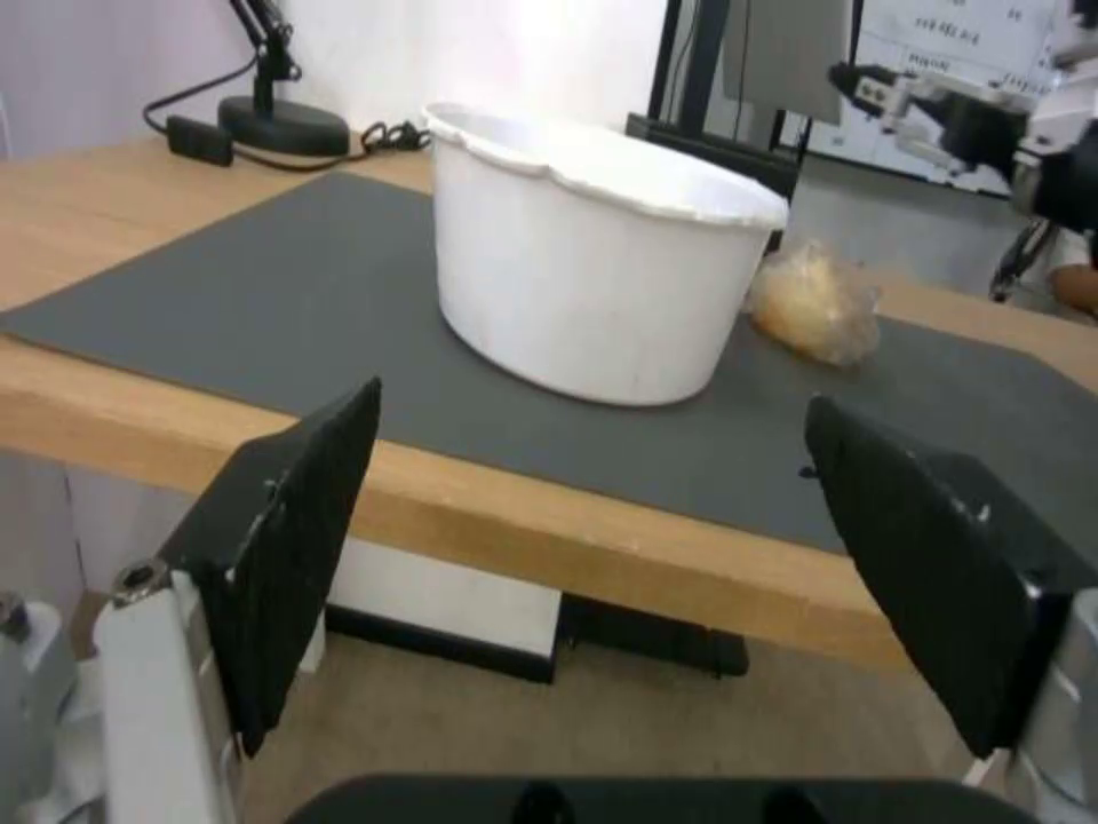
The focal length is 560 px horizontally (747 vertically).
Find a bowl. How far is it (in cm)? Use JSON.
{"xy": [595, 252], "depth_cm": 27.3}
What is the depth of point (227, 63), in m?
0.753
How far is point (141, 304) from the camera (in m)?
0.298
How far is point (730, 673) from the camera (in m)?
1.257
